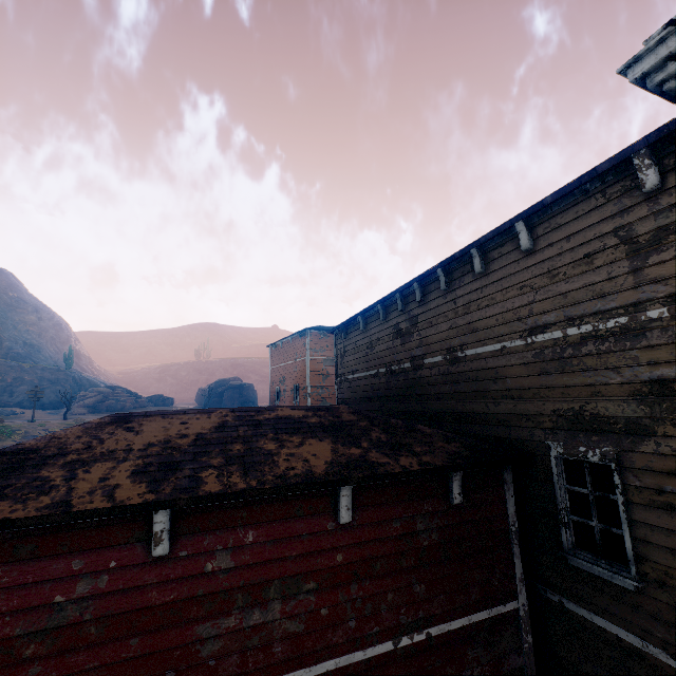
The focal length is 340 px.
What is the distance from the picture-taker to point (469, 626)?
187 inches

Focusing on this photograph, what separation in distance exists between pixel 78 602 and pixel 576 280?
23.9 ft

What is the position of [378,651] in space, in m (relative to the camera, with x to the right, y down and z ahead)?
(0.51, 3.93, 4.25)

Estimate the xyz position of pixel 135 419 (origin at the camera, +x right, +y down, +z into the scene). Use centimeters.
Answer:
(-316, 128, 528)

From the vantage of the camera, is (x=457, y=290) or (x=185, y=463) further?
(x=457, y=290)

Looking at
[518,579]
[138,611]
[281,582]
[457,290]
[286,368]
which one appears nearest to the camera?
[138,611]

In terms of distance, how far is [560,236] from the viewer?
17.5ft

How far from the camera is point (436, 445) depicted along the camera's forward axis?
5426mm

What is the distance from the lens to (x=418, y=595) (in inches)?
180

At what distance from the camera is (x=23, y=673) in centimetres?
311

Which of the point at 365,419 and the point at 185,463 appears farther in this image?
the point at 365,419

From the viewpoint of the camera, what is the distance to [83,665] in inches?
128

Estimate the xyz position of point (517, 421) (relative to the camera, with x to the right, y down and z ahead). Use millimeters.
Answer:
(3162, 1483, 5969)

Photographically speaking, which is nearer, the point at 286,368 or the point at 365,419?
the point at 365,419

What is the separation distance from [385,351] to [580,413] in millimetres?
5987

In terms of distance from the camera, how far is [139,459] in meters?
4.20

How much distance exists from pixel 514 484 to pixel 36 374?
62.5 meters

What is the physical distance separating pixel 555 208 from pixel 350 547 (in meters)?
5.92

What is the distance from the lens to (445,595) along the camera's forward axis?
15.5ft

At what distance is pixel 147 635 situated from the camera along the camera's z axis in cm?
348

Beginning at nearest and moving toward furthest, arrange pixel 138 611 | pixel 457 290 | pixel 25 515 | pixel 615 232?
1. pixel 25 515
2. pixel 138 611
3. pixel 615 232
4. pixel 457 290

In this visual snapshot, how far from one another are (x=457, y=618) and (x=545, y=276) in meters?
5.29

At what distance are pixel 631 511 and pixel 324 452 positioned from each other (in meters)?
4.02
